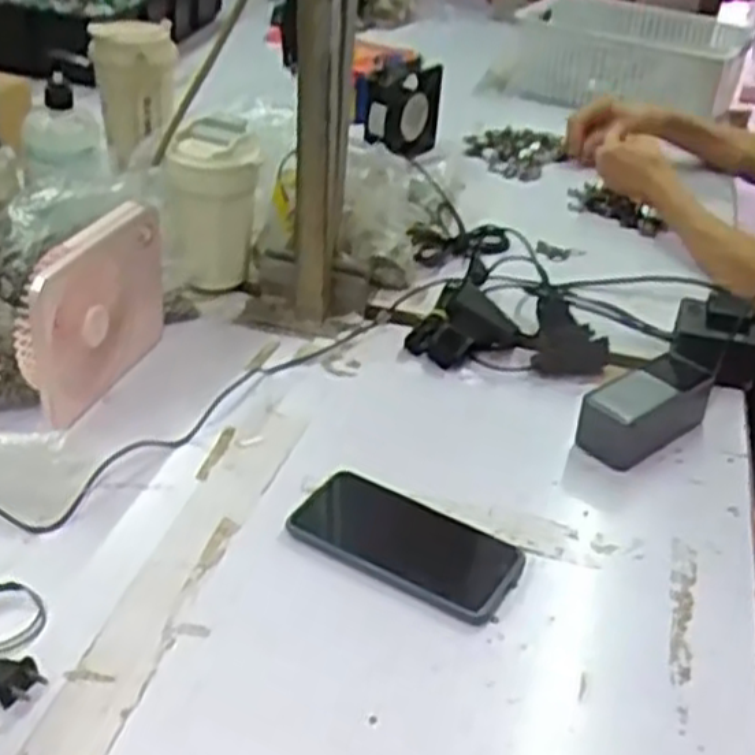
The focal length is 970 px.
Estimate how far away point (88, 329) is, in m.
0.764
